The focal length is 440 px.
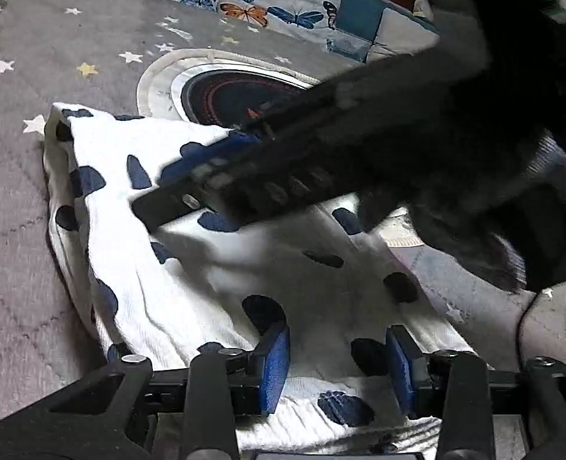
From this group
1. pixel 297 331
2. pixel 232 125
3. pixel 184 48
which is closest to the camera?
pixel 297 331

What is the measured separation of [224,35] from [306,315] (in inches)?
19.06

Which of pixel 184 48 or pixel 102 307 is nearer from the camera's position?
pixel 102 307

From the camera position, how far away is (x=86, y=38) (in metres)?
0.381

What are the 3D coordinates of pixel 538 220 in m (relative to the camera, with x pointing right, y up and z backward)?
(0.110, 0.004, -0.168)

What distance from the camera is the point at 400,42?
2099 millimetres

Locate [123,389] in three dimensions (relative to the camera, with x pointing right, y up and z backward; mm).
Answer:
(-35, -33, -85)

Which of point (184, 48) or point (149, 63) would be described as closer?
point (149, 63)

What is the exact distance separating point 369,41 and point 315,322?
2.254 meters

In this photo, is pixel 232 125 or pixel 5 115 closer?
pixel 5 115

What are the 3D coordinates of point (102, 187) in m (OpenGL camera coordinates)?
(-0.079, 0.018, -0.181)

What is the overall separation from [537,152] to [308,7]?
78.94 inches

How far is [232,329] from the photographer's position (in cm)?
15.6

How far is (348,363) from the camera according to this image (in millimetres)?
165

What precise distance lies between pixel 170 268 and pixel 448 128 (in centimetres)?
11.2

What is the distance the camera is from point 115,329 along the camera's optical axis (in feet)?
0.439

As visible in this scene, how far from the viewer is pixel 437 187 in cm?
15.9

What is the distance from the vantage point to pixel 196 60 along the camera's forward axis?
0.447 metres

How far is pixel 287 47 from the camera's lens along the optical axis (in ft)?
2.015

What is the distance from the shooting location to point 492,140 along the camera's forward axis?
14.2 centimetres

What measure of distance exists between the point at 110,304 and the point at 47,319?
0.178 ft

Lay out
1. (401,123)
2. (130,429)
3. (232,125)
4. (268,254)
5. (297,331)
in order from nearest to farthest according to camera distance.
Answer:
(130,429) < (401,123) < (297,331) < (268,254) < (232,125)

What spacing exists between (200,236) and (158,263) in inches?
1.14
